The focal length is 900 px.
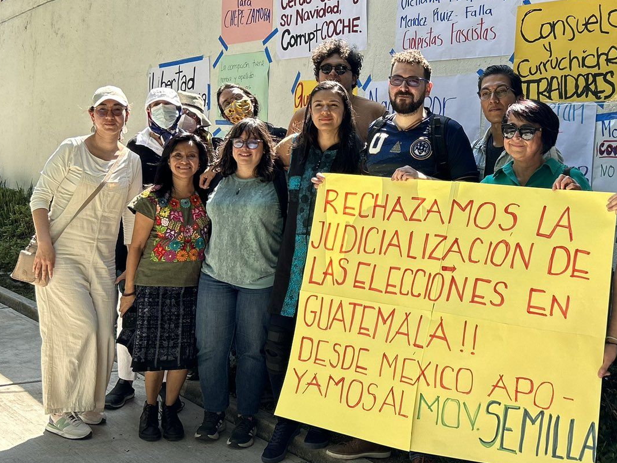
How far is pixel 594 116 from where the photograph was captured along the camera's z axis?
15.6 ft

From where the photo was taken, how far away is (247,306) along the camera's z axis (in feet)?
16.1

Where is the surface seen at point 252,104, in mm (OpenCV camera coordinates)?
(-373, -854, 6098)

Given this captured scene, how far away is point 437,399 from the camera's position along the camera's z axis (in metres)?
3.94

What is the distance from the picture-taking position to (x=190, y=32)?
29.1ft

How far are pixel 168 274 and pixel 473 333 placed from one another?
1.91 m

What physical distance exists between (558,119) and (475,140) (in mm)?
1204

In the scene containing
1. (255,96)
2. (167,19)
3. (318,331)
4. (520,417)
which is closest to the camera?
(520,417)

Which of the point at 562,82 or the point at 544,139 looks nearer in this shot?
the point at 544,139

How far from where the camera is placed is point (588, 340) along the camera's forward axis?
3.52m

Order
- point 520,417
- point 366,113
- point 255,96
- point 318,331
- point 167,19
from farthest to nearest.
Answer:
point 167,19
point 255,96
point 366,113
point 318,331
point 520,417

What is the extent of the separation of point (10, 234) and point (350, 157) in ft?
22.7

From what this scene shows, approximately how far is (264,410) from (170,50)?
4.88m

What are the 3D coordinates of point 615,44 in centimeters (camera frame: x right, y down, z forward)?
(164, -100, 465)

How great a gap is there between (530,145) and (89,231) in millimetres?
2604

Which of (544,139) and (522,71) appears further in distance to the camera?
(522,71)

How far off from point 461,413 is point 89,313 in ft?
7.54

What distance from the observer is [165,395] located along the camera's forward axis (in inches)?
207

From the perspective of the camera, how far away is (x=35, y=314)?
335 inches

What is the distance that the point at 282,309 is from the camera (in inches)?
184

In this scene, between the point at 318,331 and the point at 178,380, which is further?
the point at 178,380

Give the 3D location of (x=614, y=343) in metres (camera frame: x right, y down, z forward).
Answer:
(1.22, 0.45, 3.55)

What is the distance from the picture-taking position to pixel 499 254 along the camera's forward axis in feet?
12.5
